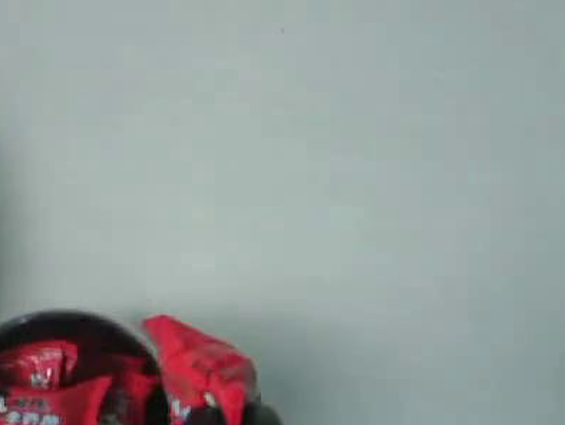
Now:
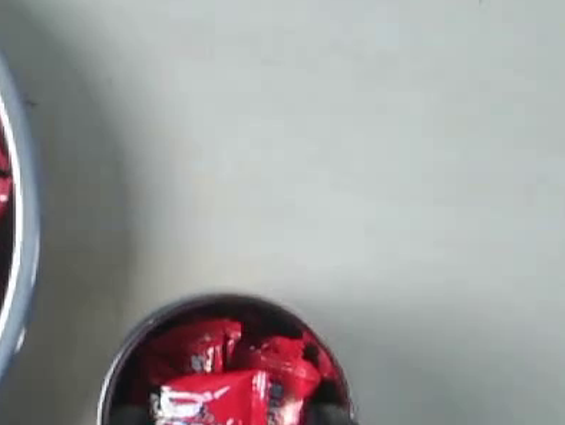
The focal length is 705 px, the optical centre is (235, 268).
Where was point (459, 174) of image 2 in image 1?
[272, 187]
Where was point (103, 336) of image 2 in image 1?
out of view
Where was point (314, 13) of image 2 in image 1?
[137, 48]
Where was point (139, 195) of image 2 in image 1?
out of view
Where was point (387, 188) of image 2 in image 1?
[210, 201]
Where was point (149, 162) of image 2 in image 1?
out of view
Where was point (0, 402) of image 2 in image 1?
out of view
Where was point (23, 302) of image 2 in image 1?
out of view
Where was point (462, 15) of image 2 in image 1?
[267, 50]
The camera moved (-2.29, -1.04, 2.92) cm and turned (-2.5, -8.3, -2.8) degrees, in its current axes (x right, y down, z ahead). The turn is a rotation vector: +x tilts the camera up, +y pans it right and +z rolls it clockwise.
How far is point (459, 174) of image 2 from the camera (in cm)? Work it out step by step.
Same point in image 1: (272, 187)
Lens distortion: small
With the camera's turn undone = (272, 187) rotated by (2.5, 8.3, 2.8) degrees = (381, 158)
Shift in x = 381 - 459 = -78 px
Pixels from centre = 381 - 235 = 146 px
Depth = (focal length * move right - pixels from centre * move ahead) / shift = (705 * (-2.29) - 146 * 2.92) / (-78) = (-1614.45 - 426.32) / (-78) = -2040.77 / (-78) = 26.2 cm
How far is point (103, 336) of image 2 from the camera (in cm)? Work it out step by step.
Same point in image 1: out of view, so can't triangulate
Depth: about 25.5 cm
